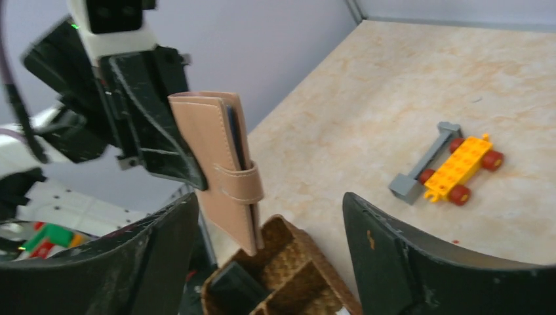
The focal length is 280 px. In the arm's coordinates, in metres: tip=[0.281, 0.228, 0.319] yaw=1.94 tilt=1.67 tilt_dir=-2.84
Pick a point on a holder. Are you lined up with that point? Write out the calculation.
Holder: pixel (219, 154)
Going straight down, the gripper lands: below the picture
Offset right in the picture: about -0.024 m
Offset up in the picture: about 0.032 m
Picture right, in the arm's axes = (cos(yaw), sin(yaw)) = (cos(1.94), sin(1.94)) = (-0.361, 0.933)
Picture up, in the arm's axes = (-sin(yaw), cos(yaw)) = (-0.933, -0.361)
Move = offset right * picture right + offset up * picture up = -0.024 * (-0.361, 0.933) + 0.032 * (-0.933, -0.361) = (-0.021, -0.034) m
New position = tip + move = (0.281, 0.228) + (-0.021, -0.034) = (0.260, 0.194) m
Distance to move = sqrt((-0.021)^2 + (-0.034)^2) = 0.040 m
Lined up (within 0.02 m)? 0.040 >= 0.02, so no
